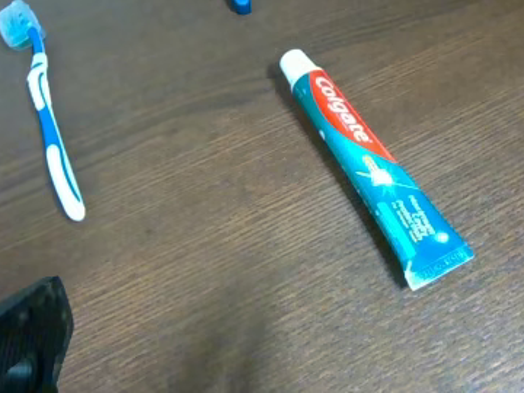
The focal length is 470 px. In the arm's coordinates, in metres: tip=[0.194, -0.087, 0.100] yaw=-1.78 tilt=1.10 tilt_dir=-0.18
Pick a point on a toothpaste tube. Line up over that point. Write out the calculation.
Toothpaste tube: at (430, 246)
Where the gripper would land: below the image
Gap right in the image ≈ 0.054 m
Gap up in the image ≈ 0.058 m
Image right, in the arm's axes = (cos(yaw), sin(yaw)) = (cos(-1.78), sin(-1.78)) = (-0.208, -0.978)
Image up, in the arm's axes = (-sin(yaw), cos(yaw)) = (0.978, -0.208)
Move = gap right × image right + gap up × image up = 0.054 × (-0.208, -0.978) + 0.058 × (0.978, -0.208) = (0.045, -0.065) m
New position = tip + move = (0.194, -0.087) + (0.045, -0.065) = (0.239, -0.152) m
Length of the move = √(0.045² + (-0.065)²) = 0.079 m
Lined up before moving (within 0.02 m)? 0.079 ≥ 0.02, so no
